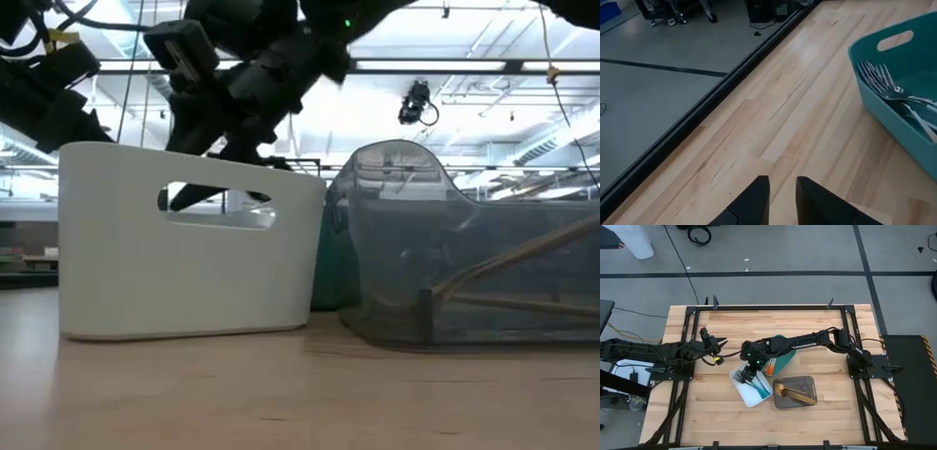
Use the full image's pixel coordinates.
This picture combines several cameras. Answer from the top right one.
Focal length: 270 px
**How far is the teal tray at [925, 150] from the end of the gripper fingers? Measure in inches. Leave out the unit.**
7.5

